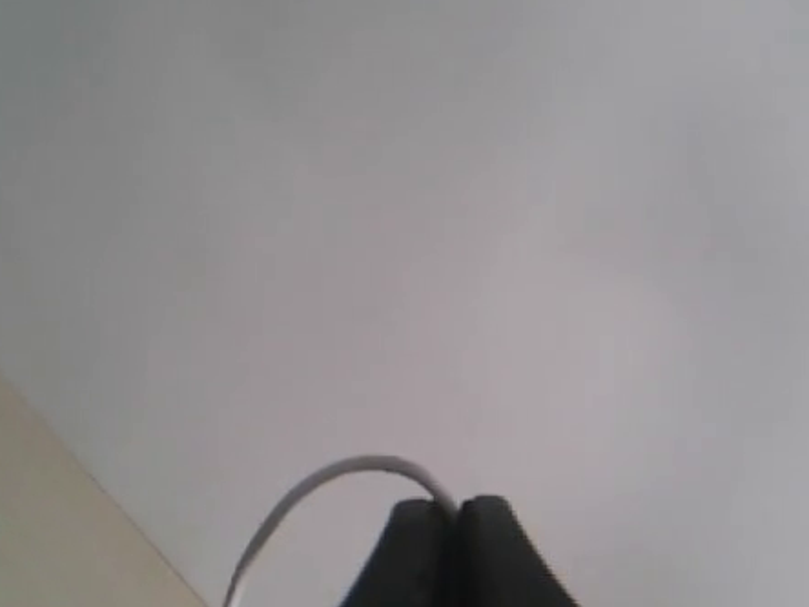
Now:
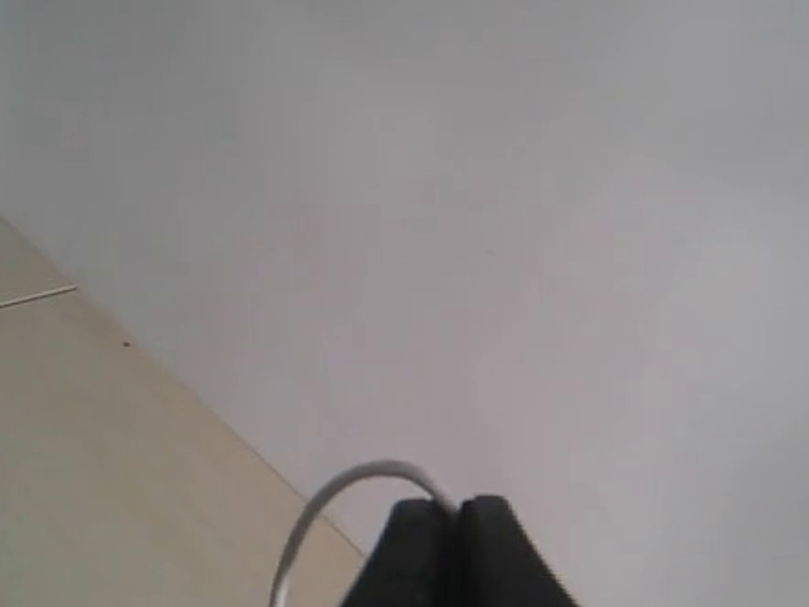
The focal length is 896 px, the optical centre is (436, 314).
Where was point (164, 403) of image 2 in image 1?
[17, 431]
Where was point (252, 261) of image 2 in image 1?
[130, 296]
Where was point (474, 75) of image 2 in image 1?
[371, 148]
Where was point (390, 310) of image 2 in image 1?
[265, 359]
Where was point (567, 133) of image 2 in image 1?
[450, 213]
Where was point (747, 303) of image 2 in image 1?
[595, 387]
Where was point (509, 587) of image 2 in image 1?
on the gripper
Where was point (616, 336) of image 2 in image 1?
[477, 405]
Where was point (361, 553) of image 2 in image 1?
[206, 600]
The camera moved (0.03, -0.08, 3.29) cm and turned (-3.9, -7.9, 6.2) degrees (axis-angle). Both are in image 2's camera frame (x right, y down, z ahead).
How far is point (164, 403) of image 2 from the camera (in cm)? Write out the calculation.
In image 1: (17, 431)
Lens distortion: small
With the camera's turn undone = (17, 431) rotated by (3.9, 7.9, -6.2) degrees = (172, 401)
Shift in x = 172 - 164 = 8 px, too small to triangulate
Depth ~ 95.4 cm
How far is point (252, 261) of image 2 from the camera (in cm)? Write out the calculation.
In image 1: (130, 296)
Lens distortion: small
With the camera's turn undone = (130, 296) rotated by (3.9, 7.9, -6.2) degrees = (258, 262)
Shift in x = 258 - 252 = 6 px, too small to triangulate
Depth ~ 84.9 cm
